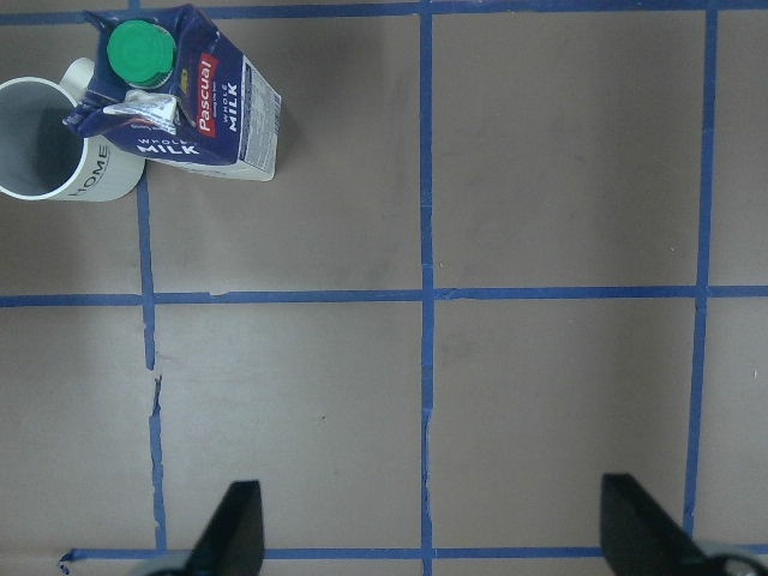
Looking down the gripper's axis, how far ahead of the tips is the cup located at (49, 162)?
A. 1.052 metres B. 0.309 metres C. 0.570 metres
B. 0.309 metres
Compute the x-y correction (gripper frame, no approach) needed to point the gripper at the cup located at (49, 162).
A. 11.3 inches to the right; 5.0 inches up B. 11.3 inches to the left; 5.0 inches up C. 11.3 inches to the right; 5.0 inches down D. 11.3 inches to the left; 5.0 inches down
B. 11.3 inches to the left; 5.0 inches up
